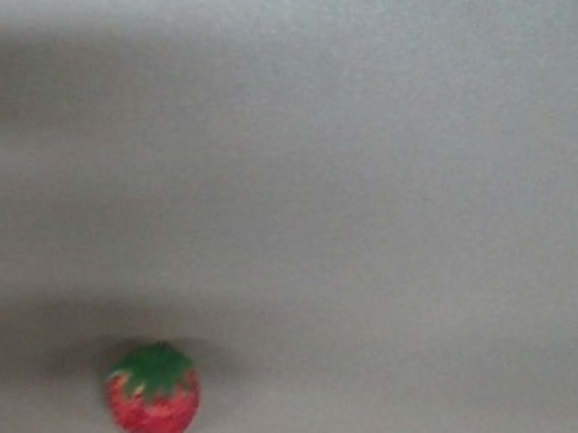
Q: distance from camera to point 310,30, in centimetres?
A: 27.6 cm
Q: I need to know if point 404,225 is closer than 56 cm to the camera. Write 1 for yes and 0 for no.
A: 1
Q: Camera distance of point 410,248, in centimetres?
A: 30.1 cm
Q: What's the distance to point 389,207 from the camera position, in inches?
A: 11.6 in
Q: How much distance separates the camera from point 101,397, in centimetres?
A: 29.4 cm
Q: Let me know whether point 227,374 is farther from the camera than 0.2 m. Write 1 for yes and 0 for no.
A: 1
